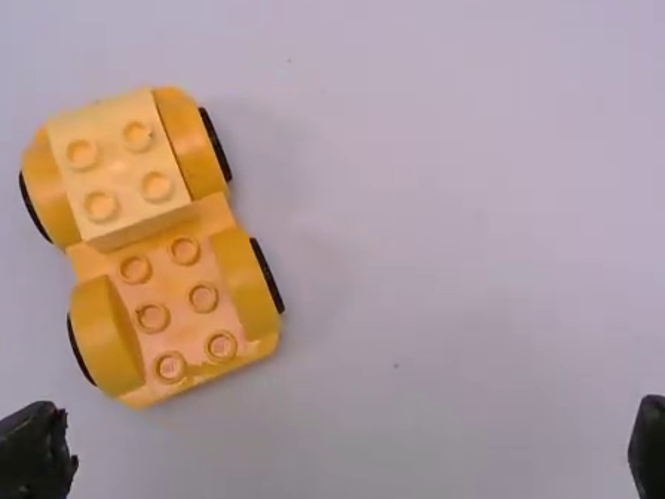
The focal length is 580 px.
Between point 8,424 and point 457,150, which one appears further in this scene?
point 457,150

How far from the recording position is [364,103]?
0.218 m

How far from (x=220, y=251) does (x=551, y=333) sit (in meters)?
0.120

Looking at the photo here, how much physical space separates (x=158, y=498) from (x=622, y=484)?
0.154 metres

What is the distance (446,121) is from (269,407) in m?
0.122

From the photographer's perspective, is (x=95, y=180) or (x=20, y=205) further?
(x=20, y=205)

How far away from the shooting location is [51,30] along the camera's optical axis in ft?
0.697

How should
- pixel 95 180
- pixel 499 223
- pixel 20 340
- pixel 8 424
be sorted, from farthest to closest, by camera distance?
pixel 499 223, pixel 20 340, pixel 95 180, pixel 8 424

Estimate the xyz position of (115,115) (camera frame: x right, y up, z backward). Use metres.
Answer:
(-0.063, 0.039, -0.168)

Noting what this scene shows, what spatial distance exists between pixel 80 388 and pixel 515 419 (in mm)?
144

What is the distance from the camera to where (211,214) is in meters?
0.182

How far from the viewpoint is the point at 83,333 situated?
0.163 m

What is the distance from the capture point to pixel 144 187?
0.164 meters

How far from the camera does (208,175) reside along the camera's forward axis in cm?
17.9

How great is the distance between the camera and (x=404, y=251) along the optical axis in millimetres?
208

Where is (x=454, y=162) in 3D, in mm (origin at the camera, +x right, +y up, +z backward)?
(46, 33, -216)

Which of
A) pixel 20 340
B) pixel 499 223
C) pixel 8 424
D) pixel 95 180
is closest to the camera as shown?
pixel 8 424

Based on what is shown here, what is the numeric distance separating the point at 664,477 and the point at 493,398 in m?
0.117

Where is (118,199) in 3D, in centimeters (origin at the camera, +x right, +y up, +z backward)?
(-6.0, 1.4, -16.3)

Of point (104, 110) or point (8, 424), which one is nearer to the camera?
point (8, 424)

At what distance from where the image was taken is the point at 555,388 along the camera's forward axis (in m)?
0.203

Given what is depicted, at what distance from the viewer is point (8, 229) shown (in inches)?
7.78

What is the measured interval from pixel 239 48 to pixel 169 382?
0.407 feet
